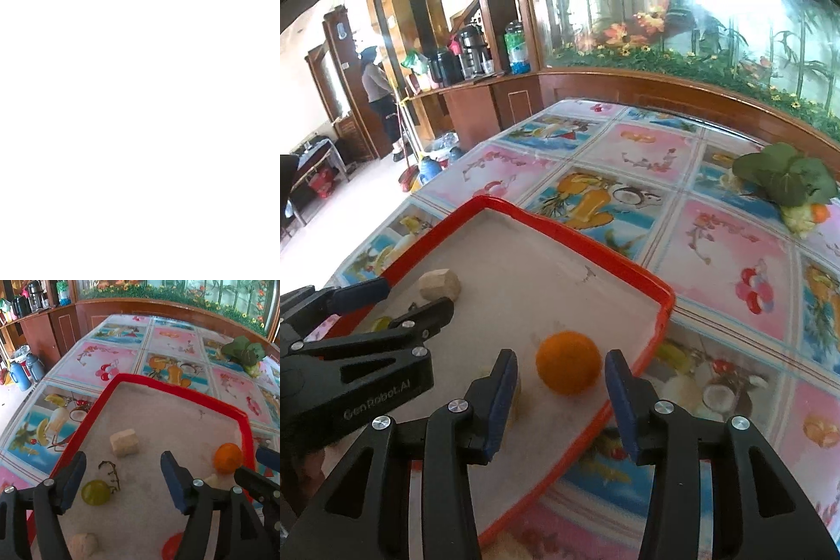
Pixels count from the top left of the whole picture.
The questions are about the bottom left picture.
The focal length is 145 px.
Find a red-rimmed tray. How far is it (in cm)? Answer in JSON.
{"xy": [213, 401], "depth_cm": 16.3}
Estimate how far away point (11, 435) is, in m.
0.158
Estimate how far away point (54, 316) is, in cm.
90.7
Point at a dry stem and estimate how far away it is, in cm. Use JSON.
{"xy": [114, 472], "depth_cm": 14.0}
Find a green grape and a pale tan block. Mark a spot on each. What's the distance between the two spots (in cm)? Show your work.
Green grape: at (95, 491), depth ≈ 11.3 cm
Pale tan block: at (125, 445), depth ≈ 13.9 cm
Difference in the image plane ≈ 4.6 cm
Depth difference = 13.9 − 11.3 = 2.6 cm
Distance = √(difference in the image plane² + depth difference²) = √(4.6² + 2.6²) = 5.3 cm
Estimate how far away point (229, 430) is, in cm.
16.3
